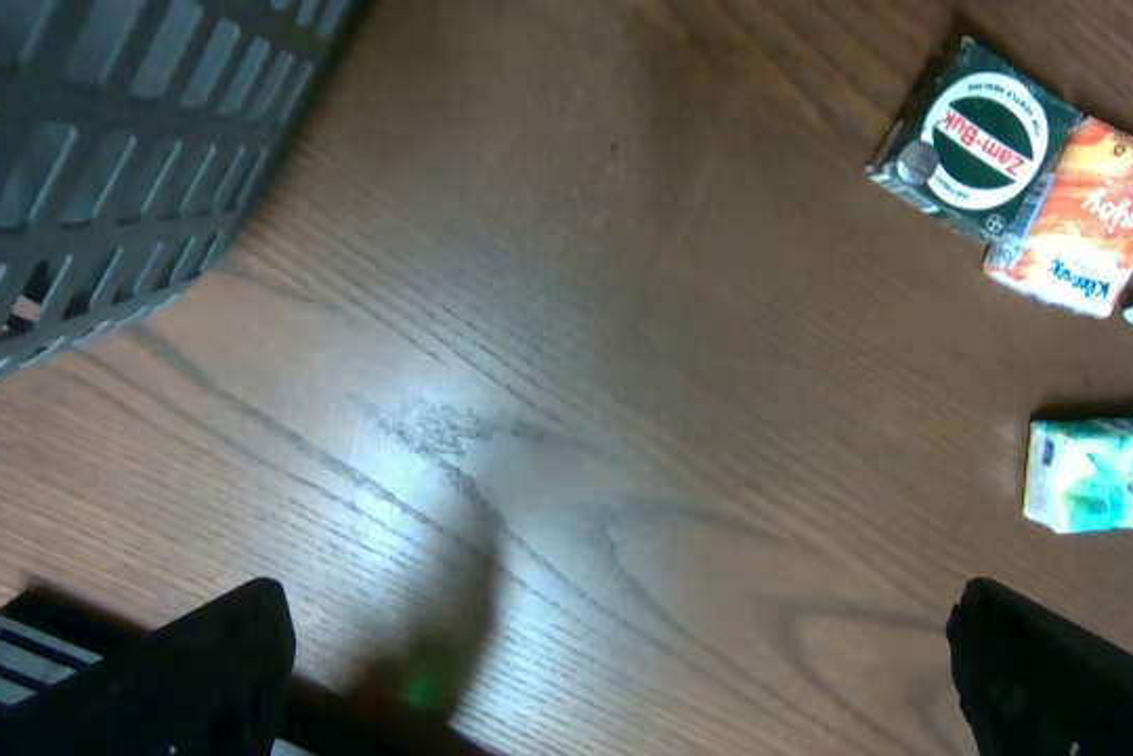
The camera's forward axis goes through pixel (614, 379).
How is the orange packet positioned relative to the camera? Give its x, y, z in millimetres, where the axes are x right, y down, z forward.
(196, -54, 294)
